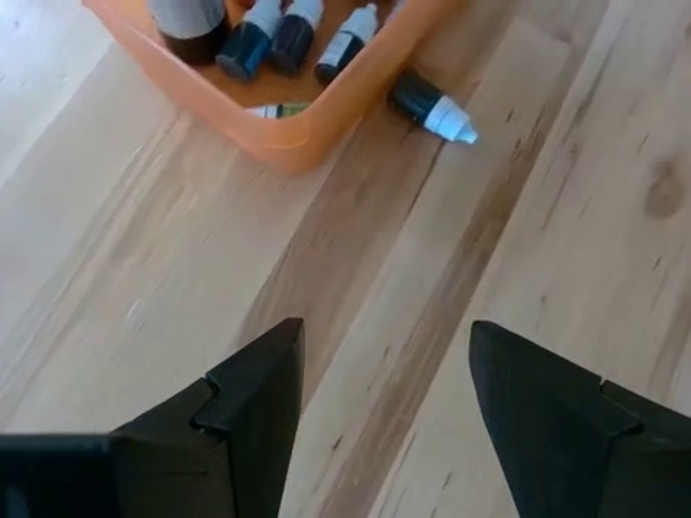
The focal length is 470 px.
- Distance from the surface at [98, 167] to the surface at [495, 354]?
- 21.5 cm
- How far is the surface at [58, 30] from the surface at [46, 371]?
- 17.8 cm
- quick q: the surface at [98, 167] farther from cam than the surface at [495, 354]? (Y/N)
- Y
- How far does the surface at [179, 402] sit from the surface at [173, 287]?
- 16.1 cm
